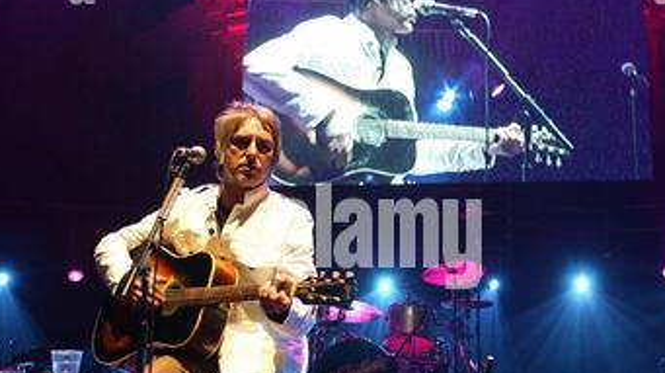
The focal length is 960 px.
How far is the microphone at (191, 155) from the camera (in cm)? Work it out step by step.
Opposite edges: (172, 156), (207, 154)
Physical span across the view ≈ 14.3 cm
Apparent span = √((207 − 172)² + (156 − 154)²) = 35 px
Distance from the camera = focal length × physical span / apparent span = 960 × 14.3 / 35 = 392.2 cm
